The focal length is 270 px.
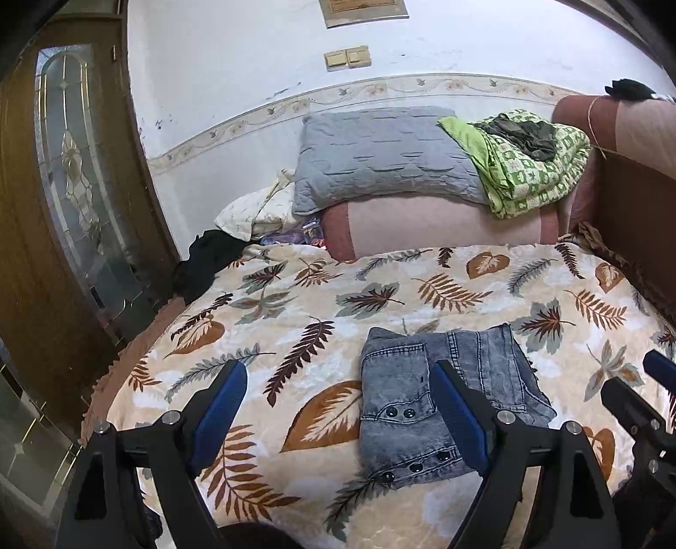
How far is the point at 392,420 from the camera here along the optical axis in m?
0.300

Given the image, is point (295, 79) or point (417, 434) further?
point (295, 79)

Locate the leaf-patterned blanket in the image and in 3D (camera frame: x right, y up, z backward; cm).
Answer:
(294, 306), at (-10.2, -7.4, -62.0)

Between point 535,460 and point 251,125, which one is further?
point 251,125

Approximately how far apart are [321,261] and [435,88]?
79.4 centimetres

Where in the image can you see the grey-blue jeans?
(398,384)

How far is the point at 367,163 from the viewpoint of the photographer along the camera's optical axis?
72.8cm

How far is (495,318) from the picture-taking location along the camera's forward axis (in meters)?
0.451

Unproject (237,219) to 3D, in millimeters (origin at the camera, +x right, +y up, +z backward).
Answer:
(-344, 194, -858)

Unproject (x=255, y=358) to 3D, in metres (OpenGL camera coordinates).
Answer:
(-0.160, -0.160, -0.476)

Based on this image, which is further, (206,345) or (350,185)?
(350,185)

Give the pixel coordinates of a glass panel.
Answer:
(73,189)

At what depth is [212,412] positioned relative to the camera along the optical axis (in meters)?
0.076

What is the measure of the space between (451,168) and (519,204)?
223mm

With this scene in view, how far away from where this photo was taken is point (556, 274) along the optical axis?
0.509 m

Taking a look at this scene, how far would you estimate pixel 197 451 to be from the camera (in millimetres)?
60

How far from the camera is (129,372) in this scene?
463 mm

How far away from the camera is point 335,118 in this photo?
2.704 feet

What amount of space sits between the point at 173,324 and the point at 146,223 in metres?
0.732

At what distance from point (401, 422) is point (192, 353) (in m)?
0.453
